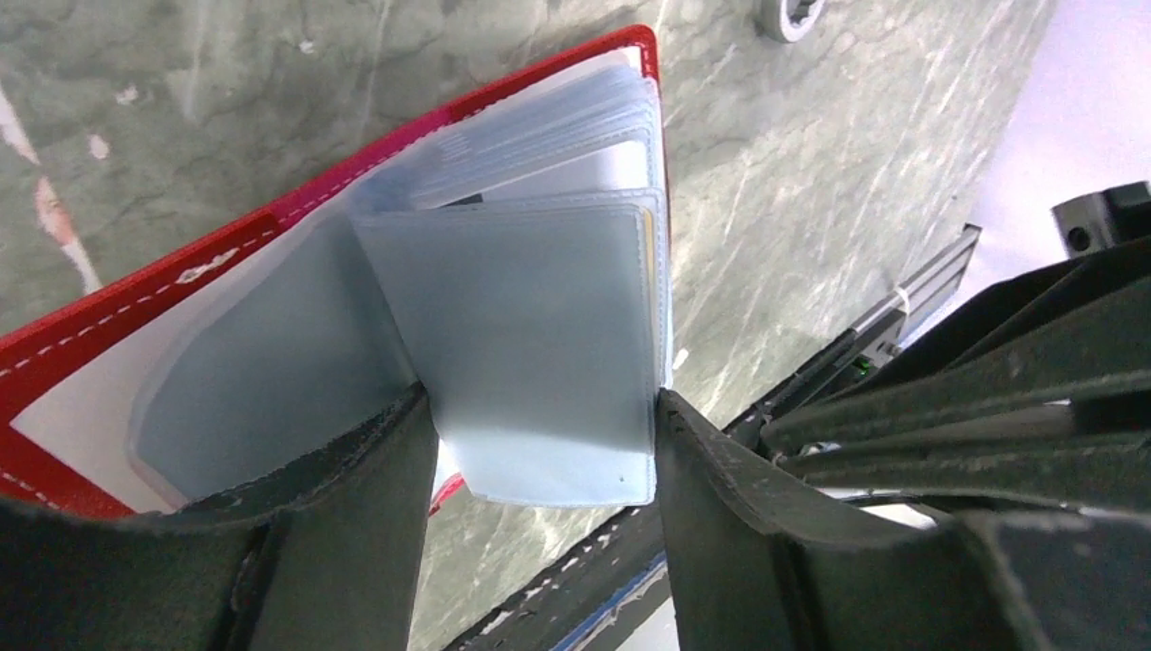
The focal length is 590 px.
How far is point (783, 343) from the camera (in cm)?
32.8
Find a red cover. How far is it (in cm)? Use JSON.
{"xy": [57, 342], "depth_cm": 9.3}
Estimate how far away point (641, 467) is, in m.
0.148
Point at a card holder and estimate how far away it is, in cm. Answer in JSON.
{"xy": [513, 281], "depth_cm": 11.1}
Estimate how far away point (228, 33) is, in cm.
9.4
